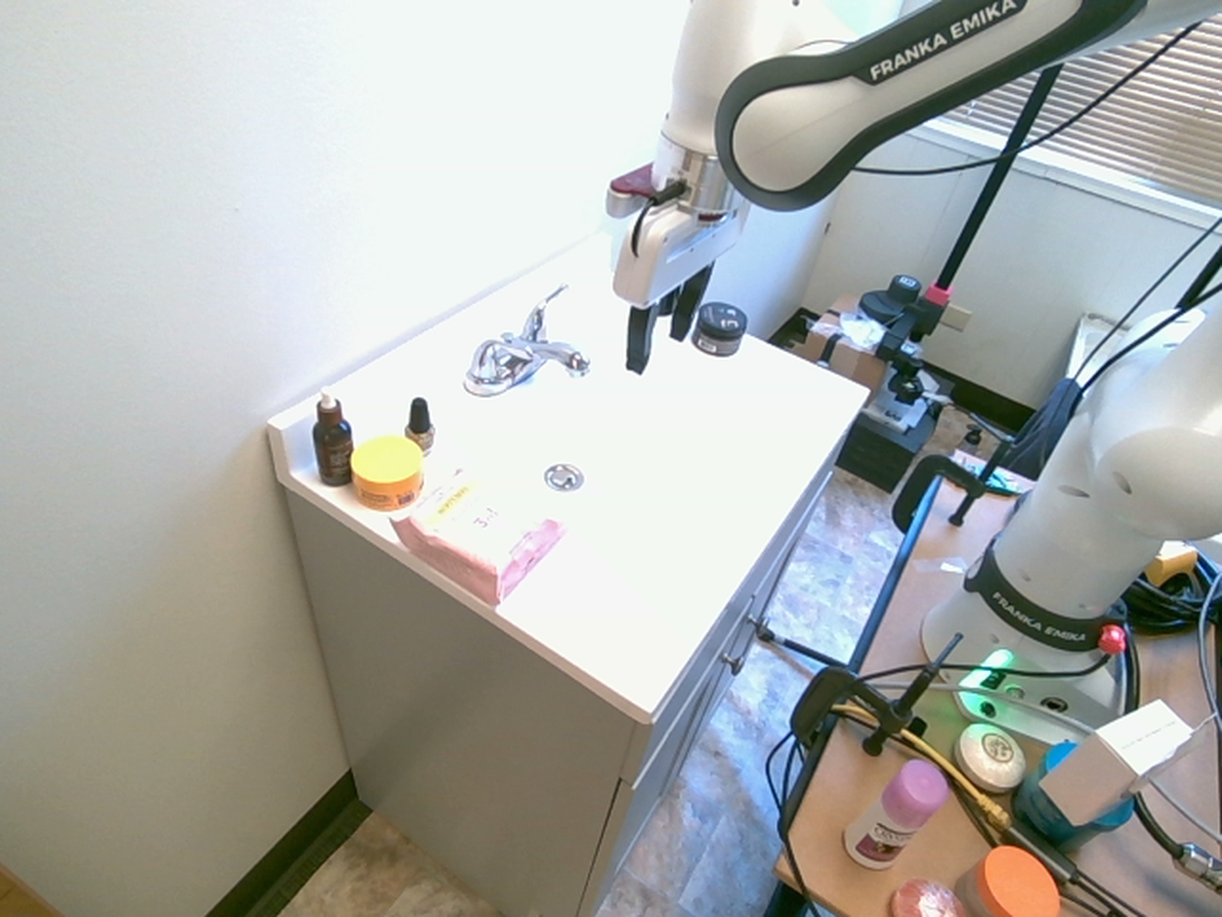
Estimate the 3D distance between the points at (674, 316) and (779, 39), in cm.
30.0
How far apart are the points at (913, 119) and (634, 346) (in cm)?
33.4
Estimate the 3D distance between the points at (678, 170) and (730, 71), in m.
0.087
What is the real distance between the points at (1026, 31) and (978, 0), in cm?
3.3
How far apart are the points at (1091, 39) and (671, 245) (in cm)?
31.9
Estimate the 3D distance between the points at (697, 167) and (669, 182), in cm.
3.1
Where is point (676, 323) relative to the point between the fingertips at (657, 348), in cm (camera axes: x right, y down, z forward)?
2.2, -3.0, 2.0
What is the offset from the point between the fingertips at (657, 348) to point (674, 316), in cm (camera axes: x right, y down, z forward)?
2.0, -3.7, 1.6
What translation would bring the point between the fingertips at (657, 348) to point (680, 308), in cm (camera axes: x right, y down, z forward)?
2.5, -4.4, 0.8
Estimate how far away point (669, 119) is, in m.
0.636
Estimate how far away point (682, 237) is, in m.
0.668
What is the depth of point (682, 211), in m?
0.649
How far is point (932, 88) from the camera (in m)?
0.467
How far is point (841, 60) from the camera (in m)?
0.479
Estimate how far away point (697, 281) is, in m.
0.779
